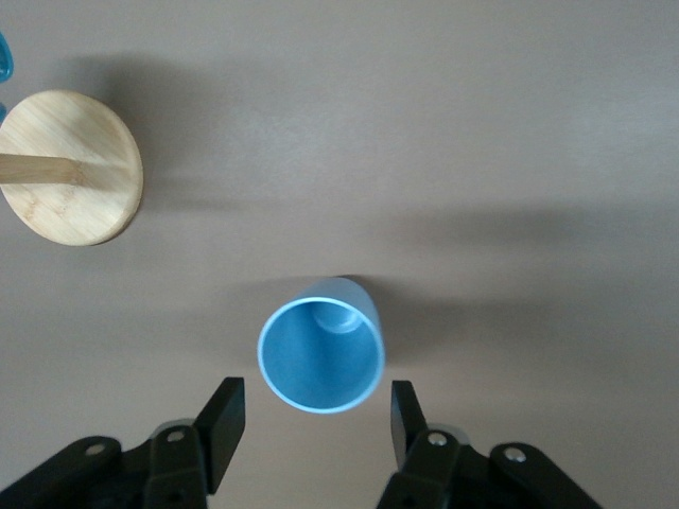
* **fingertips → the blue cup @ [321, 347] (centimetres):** 17.8
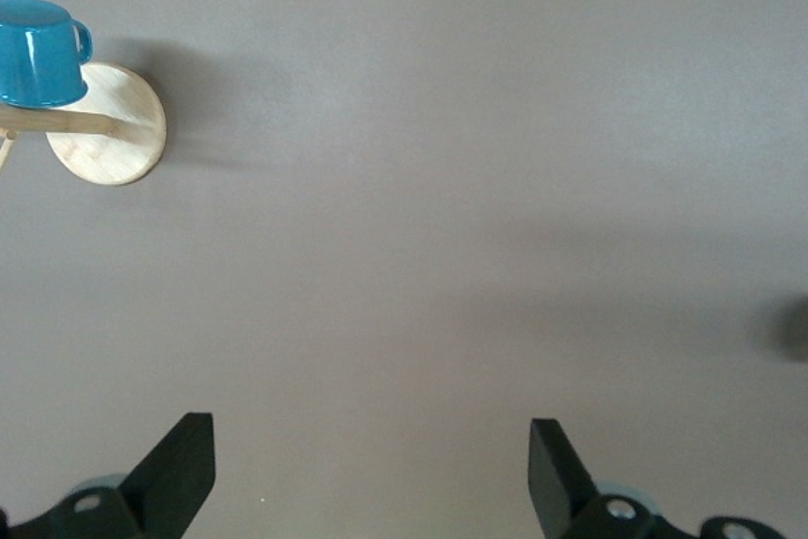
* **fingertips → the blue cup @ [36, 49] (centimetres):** 44.9
